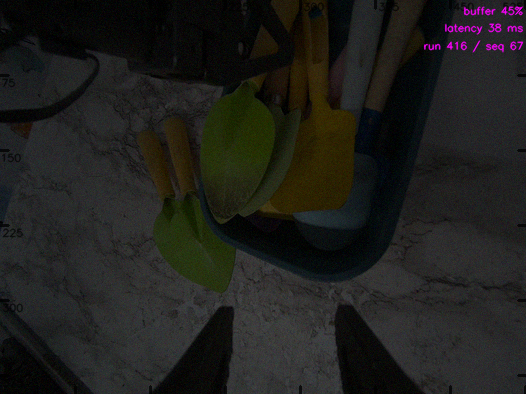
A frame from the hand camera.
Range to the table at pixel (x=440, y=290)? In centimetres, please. 17.7 centimetres
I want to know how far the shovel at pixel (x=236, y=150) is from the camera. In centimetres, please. 16.1 centimetres
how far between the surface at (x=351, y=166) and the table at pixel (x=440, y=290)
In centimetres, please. 12.8 centimetres
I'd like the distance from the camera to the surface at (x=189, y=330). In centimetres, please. 27.4 centimetres
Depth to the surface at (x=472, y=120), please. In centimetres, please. 16.7 centimetres
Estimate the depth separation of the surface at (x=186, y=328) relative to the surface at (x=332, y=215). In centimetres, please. 8.6 centimetres
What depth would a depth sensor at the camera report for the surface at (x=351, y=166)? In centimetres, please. 16.0 centimetres
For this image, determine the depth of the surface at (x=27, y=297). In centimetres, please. 41.6 centimetres
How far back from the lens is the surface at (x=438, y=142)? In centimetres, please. 17.5 centimetres
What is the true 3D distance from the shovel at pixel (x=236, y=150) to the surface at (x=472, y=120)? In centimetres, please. 19.0 centimetres
